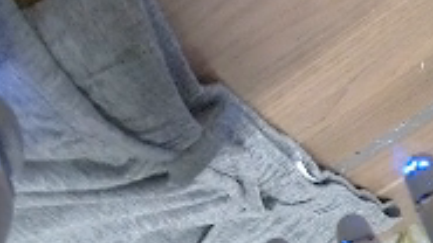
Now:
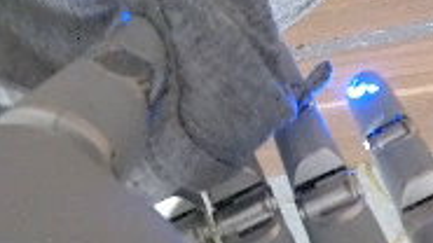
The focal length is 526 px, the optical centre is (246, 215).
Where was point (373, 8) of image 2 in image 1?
[390, 110]
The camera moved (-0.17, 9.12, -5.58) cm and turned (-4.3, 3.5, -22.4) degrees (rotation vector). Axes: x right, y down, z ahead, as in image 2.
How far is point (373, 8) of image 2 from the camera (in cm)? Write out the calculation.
In image 1: (390, 110)
Lens distortion: small, but non-square pixels can throw off triangulation
Depth ~ 38.8 cm
